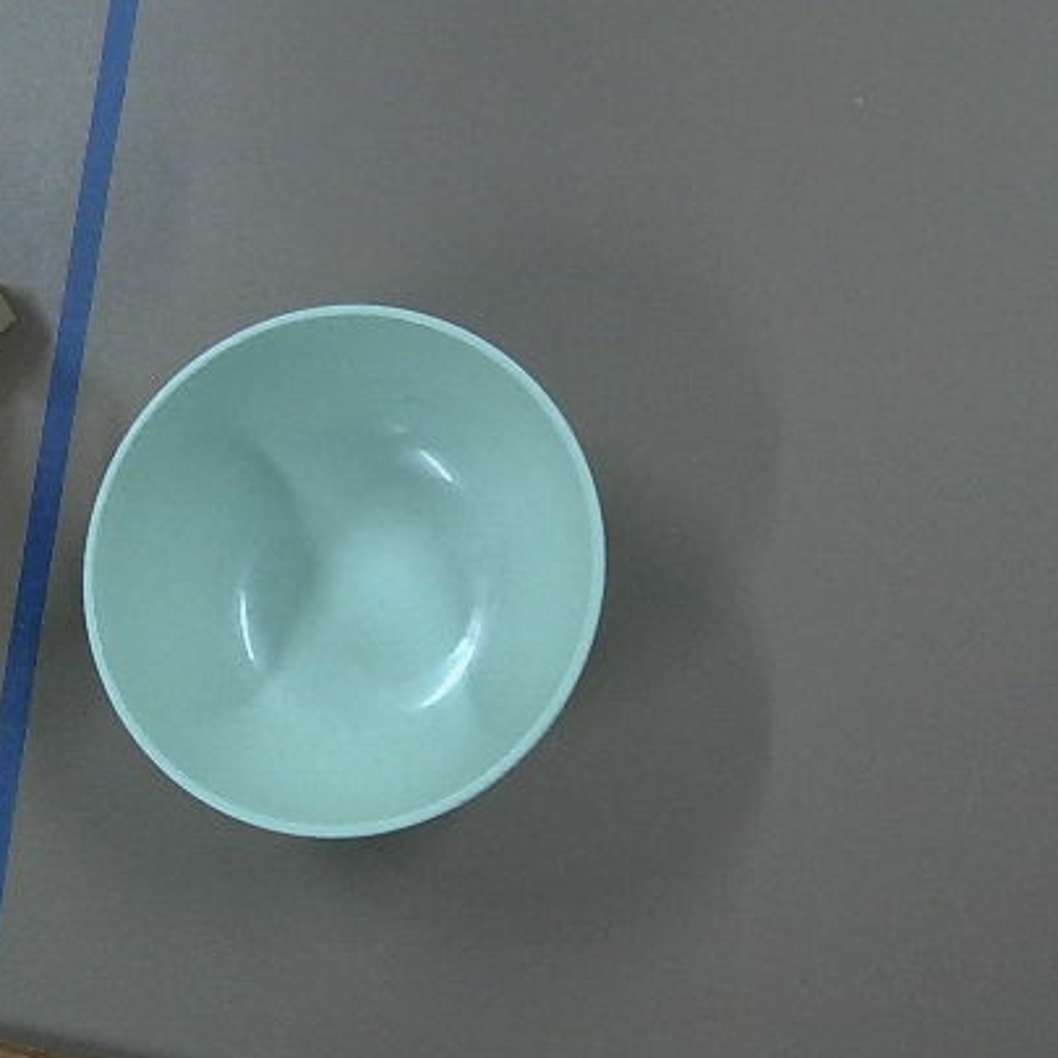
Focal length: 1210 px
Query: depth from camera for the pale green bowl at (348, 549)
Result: 14.1 in.
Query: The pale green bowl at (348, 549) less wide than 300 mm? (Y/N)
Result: Y.
